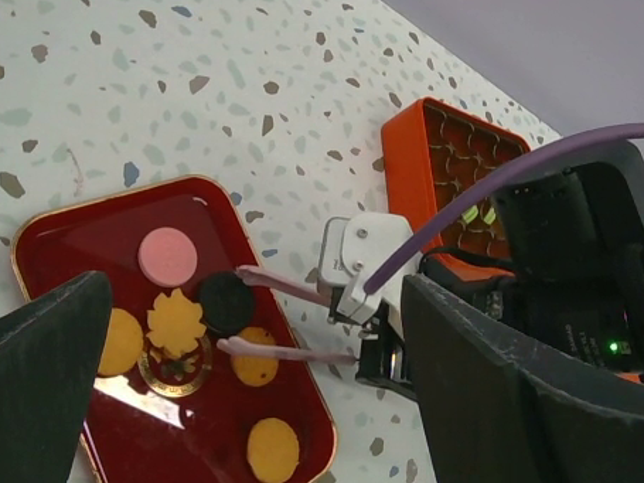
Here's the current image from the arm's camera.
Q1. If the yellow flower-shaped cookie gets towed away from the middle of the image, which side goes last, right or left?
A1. right

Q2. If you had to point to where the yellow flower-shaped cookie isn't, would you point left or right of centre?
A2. right

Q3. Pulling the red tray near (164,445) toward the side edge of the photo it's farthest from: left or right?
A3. right

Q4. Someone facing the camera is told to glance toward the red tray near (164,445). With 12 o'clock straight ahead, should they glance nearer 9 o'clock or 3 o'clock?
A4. 3 o'clock

